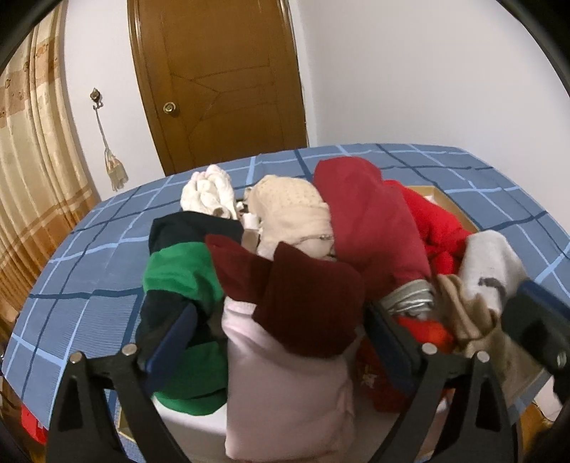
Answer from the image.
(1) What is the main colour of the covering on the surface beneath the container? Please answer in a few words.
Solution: Blue, with paler lines.
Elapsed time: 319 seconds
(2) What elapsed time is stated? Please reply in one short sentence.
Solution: The stated elapsed time is 319 seconds.
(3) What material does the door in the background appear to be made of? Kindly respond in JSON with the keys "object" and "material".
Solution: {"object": "door", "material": "wood"}
(4) If you measured straight from the spot at x=351, y=184 to the pale pink roll at pixel x=285, y=384 with a ruler, what would you get? No need to be exact. Tell me briefly.
Solution: Roughly 15 cm.
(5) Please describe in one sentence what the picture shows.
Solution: An open container packed with bundles of fabric in various colours rests on a surface with a checked covering, with dark gripper fingers in the foreground and a door in the background.
